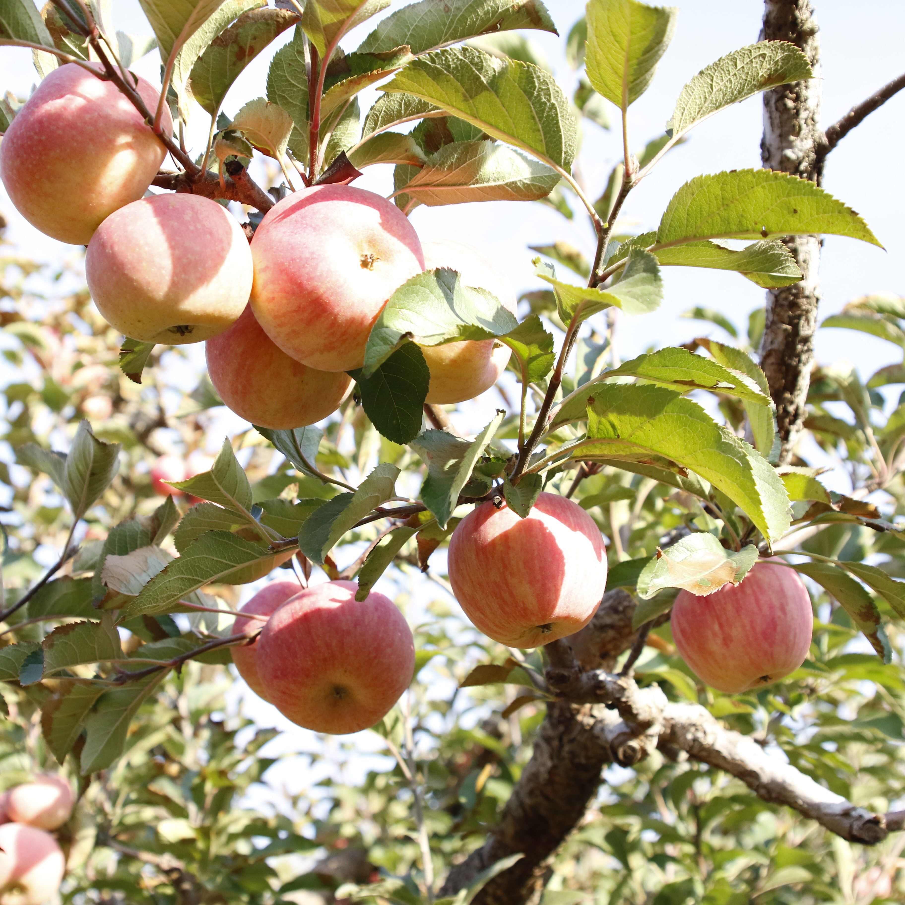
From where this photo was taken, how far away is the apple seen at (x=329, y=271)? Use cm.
It's about 56.7 centimetres away.
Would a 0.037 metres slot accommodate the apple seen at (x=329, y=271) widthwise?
No
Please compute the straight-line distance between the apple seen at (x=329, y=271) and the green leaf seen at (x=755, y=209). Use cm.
I'd say 19.1 centimetres.
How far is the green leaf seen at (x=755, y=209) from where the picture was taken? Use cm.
I'd estimate 56.2 centimetres.
